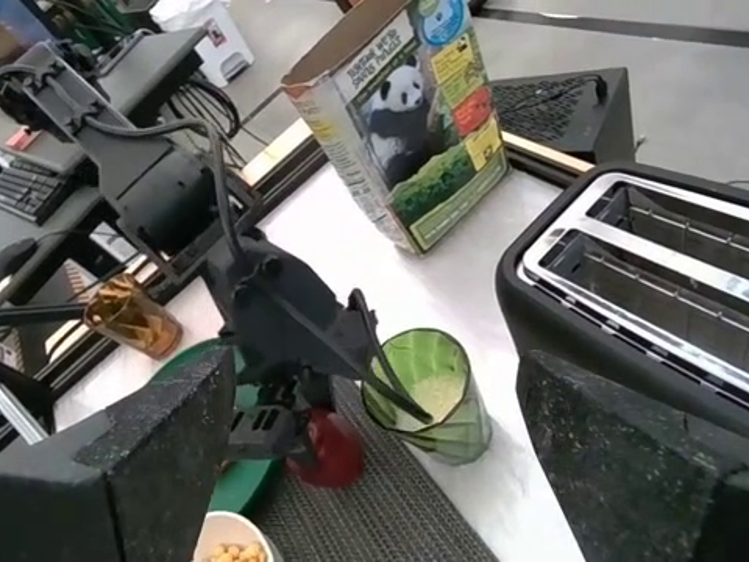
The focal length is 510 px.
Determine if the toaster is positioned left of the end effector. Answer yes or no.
no
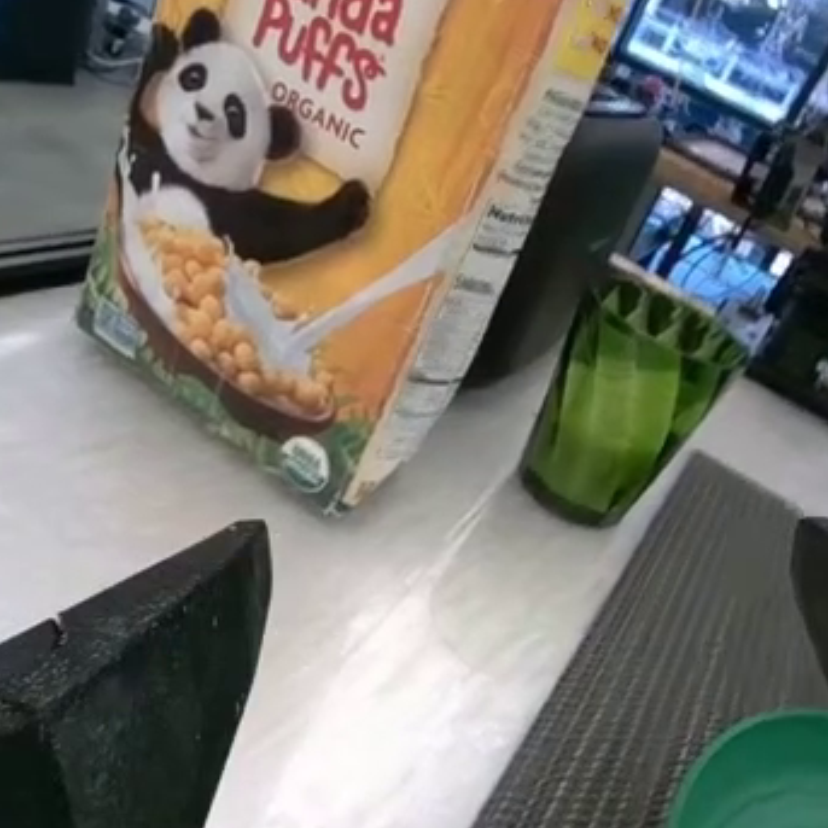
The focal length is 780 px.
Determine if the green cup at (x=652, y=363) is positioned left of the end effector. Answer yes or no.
no
